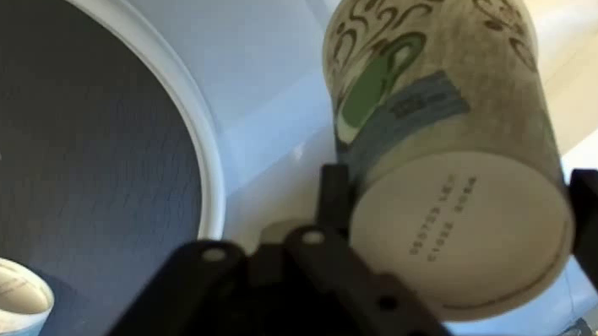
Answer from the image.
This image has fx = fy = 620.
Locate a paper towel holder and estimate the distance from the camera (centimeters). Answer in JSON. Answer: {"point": null, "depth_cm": null}
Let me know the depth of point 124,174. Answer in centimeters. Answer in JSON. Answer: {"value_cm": 42.8}
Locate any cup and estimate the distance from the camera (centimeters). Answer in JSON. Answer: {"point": [448, 107], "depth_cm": 15.8}
